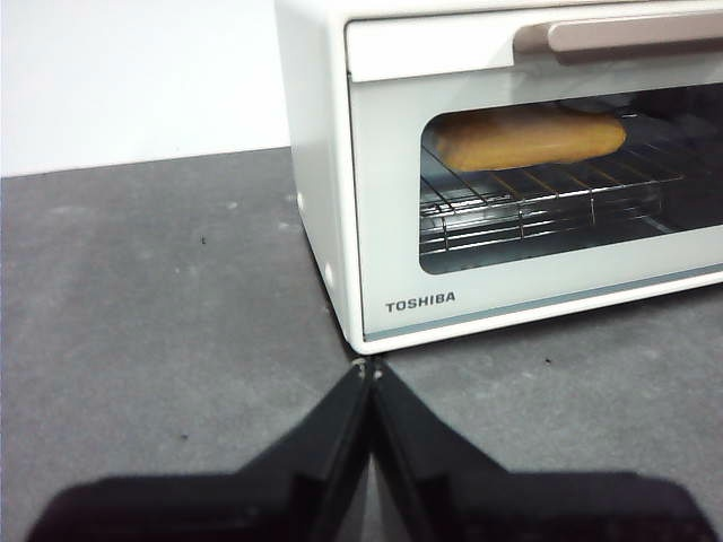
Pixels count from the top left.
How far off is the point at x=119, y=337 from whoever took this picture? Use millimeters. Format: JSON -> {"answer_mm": 364}
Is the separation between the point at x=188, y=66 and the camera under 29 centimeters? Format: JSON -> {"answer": false}
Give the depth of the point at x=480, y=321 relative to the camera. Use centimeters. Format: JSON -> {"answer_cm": 30.3}
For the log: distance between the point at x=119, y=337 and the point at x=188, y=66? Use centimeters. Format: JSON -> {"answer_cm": 42.6}
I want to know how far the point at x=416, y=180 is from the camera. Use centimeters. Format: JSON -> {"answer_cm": 24.8}
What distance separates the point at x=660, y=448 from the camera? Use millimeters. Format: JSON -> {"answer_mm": 261}
